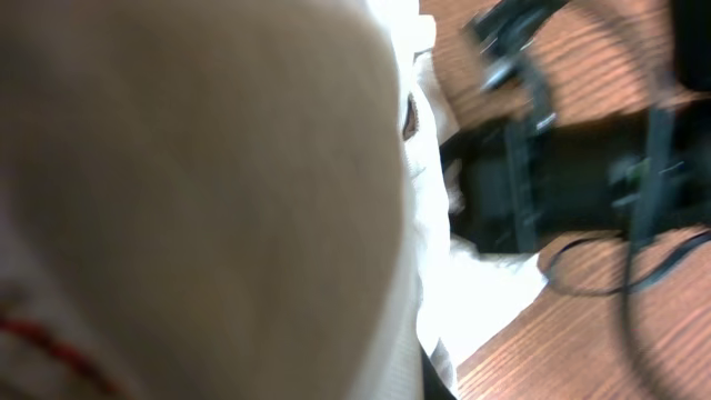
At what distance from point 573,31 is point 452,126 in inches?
6.27

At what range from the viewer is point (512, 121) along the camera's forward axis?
0.544ft

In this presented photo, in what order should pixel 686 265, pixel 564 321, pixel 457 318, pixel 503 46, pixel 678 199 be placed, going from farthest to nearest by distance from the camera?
pixel 686 265 > pixel 564 321 > pixel 457 318 > pixel 503 46 > pixel 678 199

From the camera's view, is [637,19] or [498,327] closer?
[498,327]

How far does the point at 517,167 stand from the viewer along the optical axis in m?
0.165

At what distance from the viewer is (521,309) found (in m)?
0.298

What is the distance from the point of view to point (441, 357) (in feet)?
0.911

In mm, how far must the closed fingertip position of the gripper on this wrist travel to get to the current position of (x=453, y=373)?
223

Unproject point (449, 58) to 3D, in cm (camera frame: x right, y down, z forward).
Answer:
(7.6, -11.9, 29.7)

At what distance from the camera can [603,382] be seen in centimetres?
31.3

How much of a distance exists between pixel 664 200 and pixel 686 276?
10.97 inches

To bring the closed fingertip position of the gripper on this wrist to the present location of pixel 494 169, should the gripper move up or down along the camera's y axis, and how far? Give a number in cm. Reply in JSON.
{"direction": "up", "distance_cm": 4.9}

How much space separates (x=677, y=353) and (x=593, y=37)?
0.307 m

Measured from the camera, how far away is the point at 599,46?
33.6cm

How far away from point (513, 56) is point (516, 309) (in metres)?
0.205

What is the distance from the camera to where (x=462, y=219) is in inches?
7.60

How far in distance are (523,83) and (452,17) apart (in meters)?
0.139

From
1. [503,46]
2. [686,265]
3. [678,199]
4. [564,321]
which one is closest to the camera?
[678,199]

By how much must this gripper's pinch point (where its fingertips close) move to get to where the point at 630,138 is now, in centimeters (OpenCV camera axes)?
(11.8, -6.1, 5.8)

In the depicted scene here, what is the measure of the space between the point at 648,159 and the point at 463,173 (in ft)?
0.250

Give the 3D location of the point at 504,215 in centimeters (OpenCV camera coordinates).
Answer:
(6.8, 0.6, 16.7)

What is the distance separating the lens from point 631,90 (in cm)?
34.2

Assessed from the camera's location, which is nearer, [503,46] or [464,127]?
[503,46]

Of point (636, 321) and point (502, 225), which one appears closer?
point (502, 225)

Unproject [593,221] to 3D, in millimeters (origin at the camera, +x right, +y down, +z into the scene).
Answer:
(109, 9, 165)

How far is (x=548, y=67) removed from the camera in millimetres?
320
